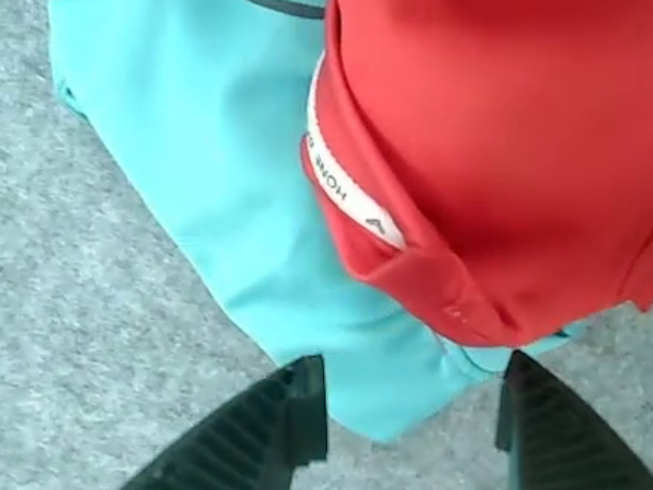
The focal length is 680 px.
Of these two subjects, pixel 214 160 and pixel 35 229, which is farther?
pixel 35 229

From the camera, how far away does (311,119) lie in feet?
0.521

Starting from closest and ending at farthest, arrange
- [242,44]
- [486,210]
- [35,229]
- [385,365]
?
[486,210], [242,44], [385,365], [35,229]

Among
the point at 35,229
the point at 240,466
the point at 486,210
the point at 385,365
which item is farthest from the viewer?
the point at 35,229

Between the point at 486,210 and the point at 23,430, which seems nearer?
the point at 486,210

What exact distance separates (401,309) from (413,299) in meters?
0.046

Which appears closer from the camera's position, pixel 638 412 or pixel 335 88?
pixel 335 88

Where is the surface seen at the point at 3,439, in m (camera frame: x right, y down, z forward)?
(-0.118, 0.072, 0.257)

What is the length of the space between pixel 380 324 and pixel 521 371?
77mm

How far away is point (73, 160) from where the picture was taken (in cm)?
23.0

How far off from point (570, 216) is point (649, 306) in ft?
0.221

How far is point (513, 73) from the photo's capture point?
13.6 centimetres

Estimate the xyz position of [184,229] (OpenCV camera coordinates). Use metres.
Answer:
(-0.039, -0.004, 0.192)

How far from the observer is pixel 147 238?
0.763 feet

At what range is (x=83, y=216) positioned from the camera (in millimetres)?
234

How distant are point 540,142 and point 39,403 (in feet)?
0.662

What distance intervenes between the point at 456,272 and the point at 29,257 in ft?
0.528

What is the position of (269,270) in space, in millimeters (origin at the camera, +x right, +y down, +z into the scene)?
(-16, 7, 190)

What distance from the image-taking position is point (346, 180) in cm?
15.3

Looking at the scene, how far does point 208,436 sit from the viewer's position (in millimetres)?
105

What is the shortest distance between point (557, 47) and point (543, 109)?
0.50 inches

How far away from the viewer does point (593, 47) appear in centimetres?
13.7

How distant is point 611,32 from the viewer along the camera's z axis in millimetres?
138
